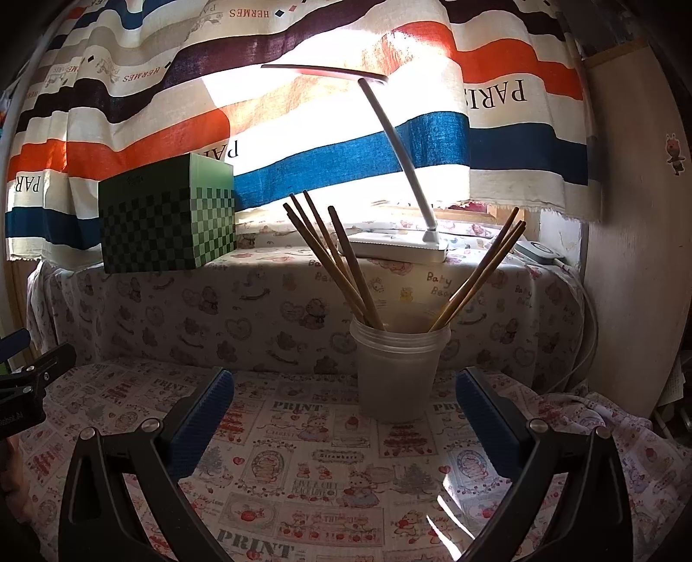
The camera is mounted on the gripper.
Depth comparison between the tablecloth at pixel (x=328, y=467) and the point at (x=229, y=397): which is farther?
The tablecloth at pixel (x=328, y=467) lies farther out.

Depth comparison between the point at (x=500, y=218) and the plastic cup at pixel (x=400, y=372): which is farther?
The point at (x=500, y=218) lies farther out.

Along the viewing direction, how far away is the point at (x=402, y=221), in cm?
39.4 centimetres, roughly.

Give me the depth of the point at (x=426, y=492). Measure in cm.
Maybe 15.6 centimetres.

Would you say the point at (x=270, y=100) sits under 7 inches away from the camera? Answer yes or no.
no

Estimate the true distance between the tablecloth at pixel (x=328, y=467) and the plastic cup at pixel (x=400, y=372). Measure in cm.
I'd say 10.5 centimetres.

